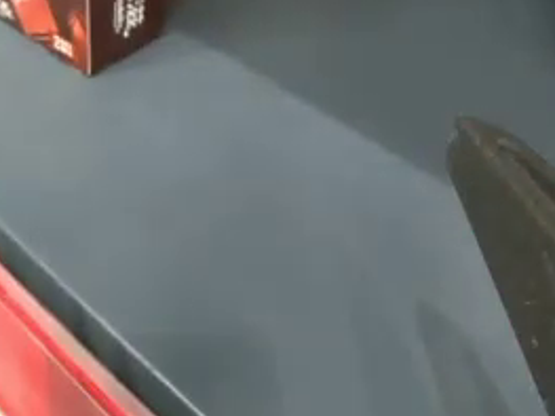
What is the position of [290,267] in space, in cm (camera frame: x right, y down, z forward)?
(0.2, 1.6, 19.1)

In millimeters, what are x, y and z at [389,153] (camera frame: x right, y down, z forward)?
(33, -17, 222)

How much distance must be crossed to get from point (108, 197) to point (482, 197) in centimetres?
11.4

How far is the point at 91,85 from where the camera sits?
0.23 m

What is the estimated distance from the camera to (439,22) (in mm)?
269

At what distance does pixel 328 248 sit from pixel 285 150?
37 millimetres

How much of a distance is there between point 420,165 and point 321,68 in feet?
0.17

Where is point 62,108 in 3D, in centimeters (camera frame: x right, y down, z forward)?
(-7.1, -3.3, 21.9)

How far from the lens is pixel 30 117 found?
216mm

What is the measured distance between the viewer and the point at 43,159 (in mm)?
206

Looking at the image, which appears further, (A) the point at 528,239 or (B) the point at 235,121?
(B) the point at 235,121

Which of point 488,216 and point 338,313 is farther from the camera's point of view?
point 338,313

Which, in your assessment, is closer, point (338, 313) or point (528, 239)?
point (528, 239)

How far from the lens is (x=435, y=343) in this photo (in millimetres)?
182

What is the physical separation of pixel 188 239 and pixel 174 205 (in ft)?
0.04

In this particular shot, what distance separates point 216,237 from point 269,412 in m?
0.05

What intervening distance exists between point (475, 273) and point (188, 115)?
3.79 inches

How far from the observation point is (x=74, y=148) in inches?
8.25

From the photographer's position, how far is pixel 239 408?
166 millimetres

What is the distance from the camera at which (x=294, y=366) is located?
175mm

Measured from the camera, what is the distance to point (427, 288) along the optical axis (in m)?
0.19
